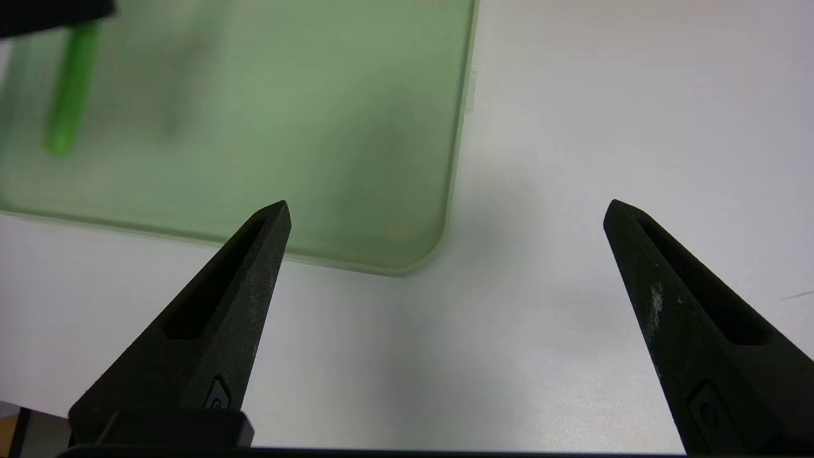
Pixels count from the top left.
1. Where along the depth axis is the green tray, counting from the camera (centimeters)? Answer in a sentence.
Relative to the camera, the green tray sits at a depth of 31.1 centimeters.
